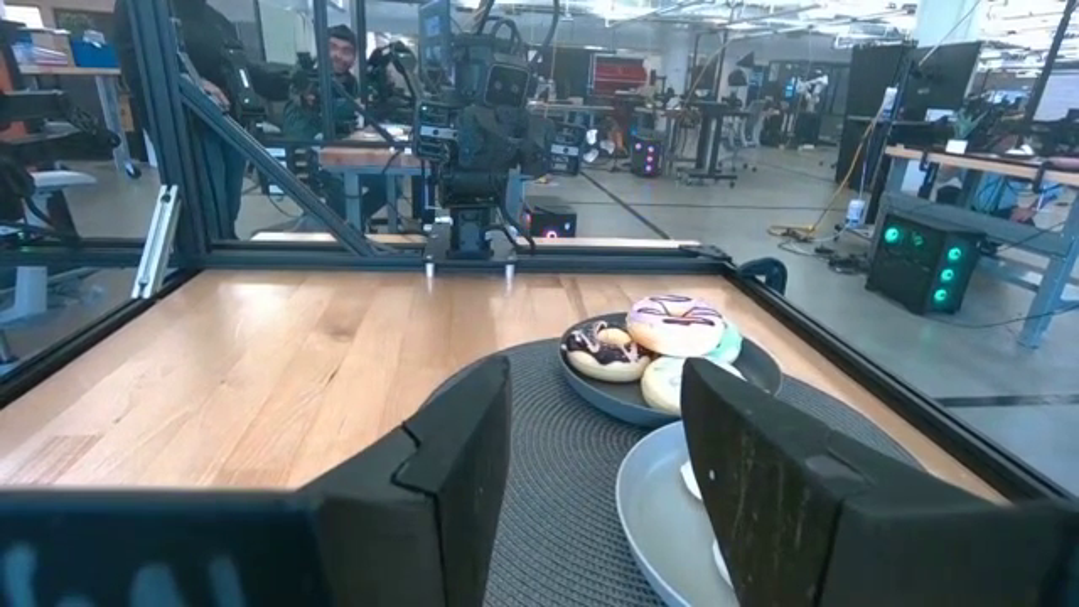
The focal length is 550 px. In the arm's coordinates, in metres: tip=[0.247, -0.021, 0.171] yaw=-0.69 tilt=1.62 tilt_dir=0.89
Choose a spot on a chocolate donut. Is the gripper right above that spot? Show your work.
Chocolate donut: at (609, 359)
Where the gripper would land: below the picture
Error right in the picture ≈ 0.055 m
Error up in the picture ≈ 0.326 m
Picture right, in the arm's axes = (cos(yaw), sin(yaw)) = (cos(-0.69), sin(-0.69)) = (0.771, -0.637)
Picture up, in the arm's axes = (-sin(yaw), cos(yaw)) = (0.637, 0.771)
Move = error right × picture right + error up × picture up = 0.055 × (0.771, -0.637) + 0.326 × (0.637, 0.771) = (0.250, 0.216) m
Target = tip + move = (0.247, -0.021) + (0.250, 0.216) = (0.497, 0.195) m
Length of the move = √(0.250² + 0.216²) = 0.330 m
Lined up (within 0.02 m)? 0.330 ≥ 0.02, so no
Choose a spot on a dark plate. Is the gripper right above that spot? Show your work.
Dark plate: at (616, 398)
Where the gripper would land: below the picture
Error right in the picture ≈ 0.055 m
Error up in the picture ≈ 0.273 m
Picture right, in the arm's axes = (cos(yaw), sin(yaw)) = (cos(-0.69), sin(-0.69)) = (0.771, -0.637)
Picture up, in the arm's axes = (-sin(yaw), cos(yaw)) = (0.637, 0.771)
Move = error right × picture right + error up × picture up = 0.055 × (0.771, -0.637) + 0.273 × (0.637, 0.771) = (0.216, 0.175) m
Target = tip + move = (0.247, -0.021) + (0.216, 0.175) = (0.463, 0.154) m
Length of the move = √(0.216² + 0.175²) = 0.278 m
Lined up (within 0.02 m)? 0.278 ≥ 0.02, so no
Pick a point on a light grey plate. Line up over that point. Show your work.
Light grey plate: at (661, 513)
Where the gripper would land: below the picture
Error right in the picture ≈ 0.072 m
Error up in the picture ≈ 0.176 m
Picture right, in the arm's axes = (cos(yaw), sin(yaw)) = (cos(-0.69), sin(-0.69)) = (0.771, -0.637)
Picture up, in the arm's axes = (-sin(yaw), cos(yaw)) = (0.637, 0.771)
Move = error right × picture right + error up × picture up = 0.072 × (0.771, -0.637) + 0.176 × (0.637, 0.771) = (0.168, 0.090) m
Target = tip + move = (0.247, -0.021) + (0.168, 0.090) = (0.415, 0.069) m
Length of the move = √(0.168² + 0.090²) = 0.191 m
Lined up before the move (within 0.02 m)? 0.191 ≥ 0.02, so no
